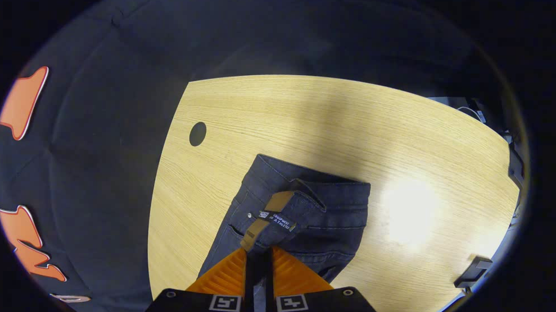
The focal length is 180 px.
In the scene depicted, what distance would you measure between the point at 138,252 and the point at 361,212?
0.65 m

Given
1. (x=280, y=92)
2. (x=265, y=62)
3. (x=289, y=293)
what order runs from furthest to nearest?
(x=265, y=62) > (x=280, y=92) > (x=289, y=293)

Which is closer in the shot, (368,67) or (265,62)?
(265,62)

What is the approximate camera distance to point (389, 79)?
701 mm

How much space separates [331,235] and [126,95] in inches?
18.70

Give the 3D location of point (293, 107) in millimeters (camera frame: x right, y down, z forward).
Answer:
(25, -85, 267)

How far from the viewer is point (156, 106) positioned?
0.35 m

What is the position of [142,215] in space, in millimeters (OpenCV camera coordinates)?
(-391, 191, 385)

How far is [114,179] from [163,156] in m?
0.15

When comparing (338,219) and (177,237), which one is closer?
(338,219)

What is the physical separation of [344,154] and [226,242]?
9.43 inches

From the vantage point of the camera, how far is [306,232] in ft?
0.63

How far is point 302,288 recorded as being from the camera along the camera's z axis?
0.233ft

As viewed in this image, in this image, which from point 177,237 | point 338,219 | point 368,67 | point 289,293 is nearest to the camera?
point 289,293

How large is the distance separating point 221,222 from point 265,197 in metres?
0.11

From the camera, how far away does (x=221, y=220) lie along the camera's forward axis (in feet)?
0.92

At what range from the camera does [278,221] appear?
0.401ft

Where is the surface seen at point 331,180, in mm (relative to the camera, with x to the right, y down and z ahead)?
(68, 34, 217)

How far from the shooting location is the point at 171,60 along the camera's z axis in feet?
1.09

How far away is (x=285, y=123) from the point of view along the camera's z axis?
0.27m

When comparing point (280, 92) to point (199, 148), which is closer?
point (280, 92)

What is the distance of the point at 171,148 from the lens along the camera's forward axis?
1.296 ft

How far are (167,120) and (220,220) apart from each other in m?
0.33
